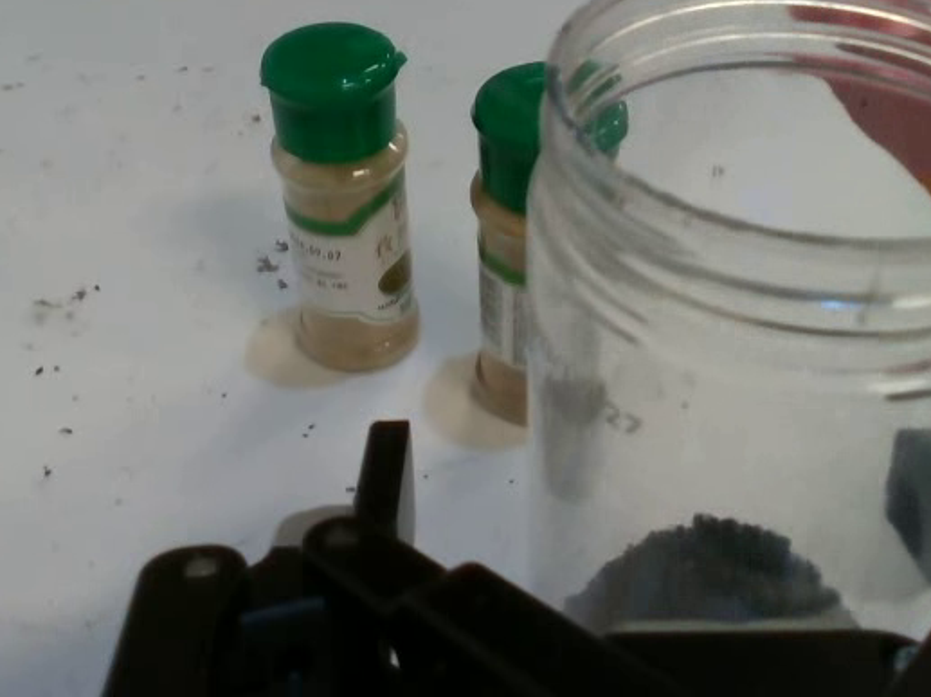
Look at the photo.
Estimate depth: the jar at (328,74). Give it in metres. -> 0.278 m
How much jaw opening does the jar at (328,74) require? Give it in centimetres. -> 3.3 cm
